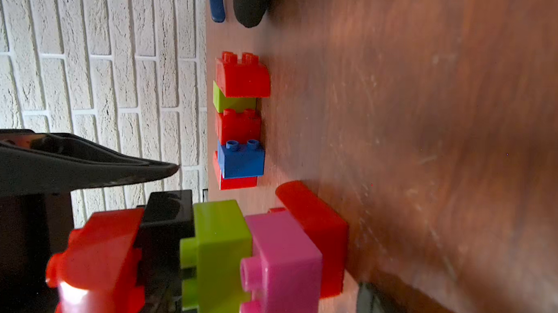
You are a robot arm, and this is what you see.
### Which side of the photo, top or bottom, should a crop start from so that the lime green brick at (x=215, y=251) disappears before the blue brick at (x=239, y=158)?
Bottom

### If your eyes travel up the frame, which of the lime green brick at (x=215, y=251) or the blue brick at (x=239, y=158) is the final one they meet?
The blue brick

